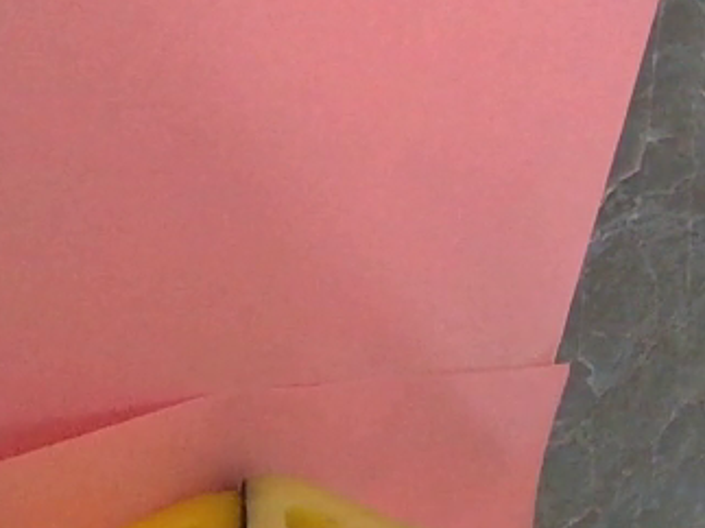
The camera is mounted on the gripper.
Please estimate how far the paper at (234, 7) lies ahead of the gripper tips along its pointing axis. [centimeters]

0.8

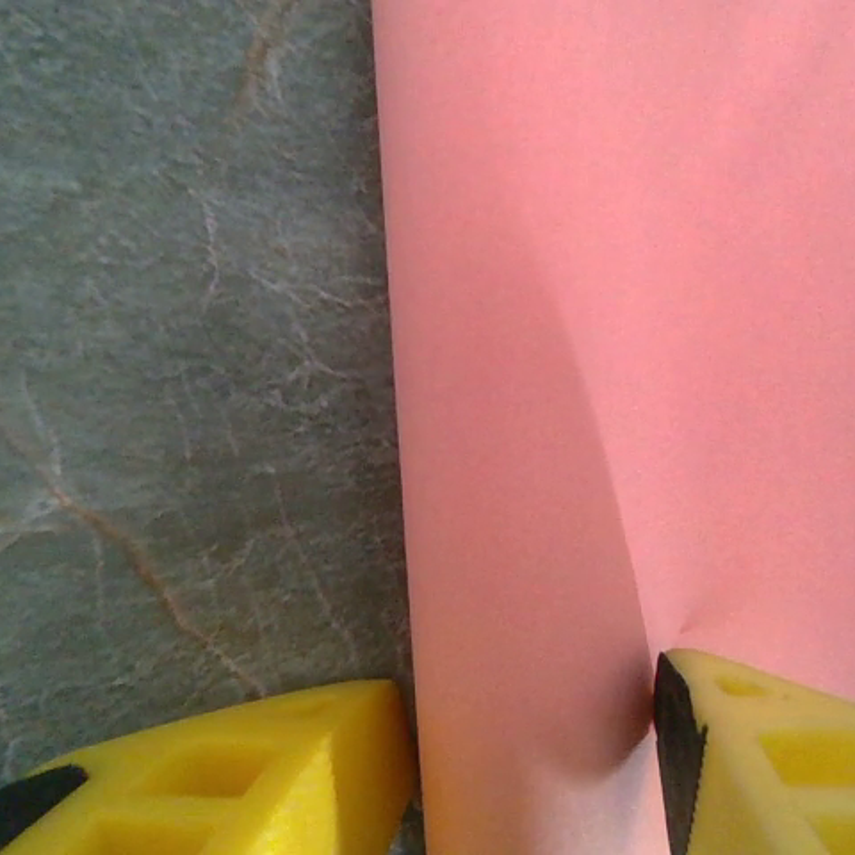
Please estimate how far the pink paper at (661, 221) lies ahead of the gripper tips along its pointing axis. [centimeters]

2.6

